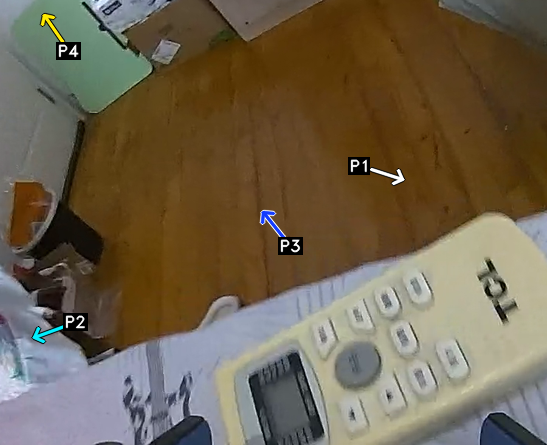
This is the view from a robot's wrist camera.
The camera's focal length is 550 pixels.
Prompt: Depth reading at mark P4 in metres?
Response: Roughly 1.96 metres from the viewpoint.

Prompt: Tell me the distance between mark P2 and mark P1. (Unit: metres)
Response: The distance is about 0.87 metres.

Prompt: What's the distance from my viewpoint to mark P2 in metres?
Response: 1.12 metres from the camera.

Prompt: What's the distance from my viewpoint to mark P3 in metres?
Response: Depth: 1.34 metres.

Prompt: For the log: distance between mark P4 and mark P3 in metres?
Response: ~1.36 metres

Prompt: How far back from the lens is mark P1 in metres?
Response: Looks like 1.15 metres.

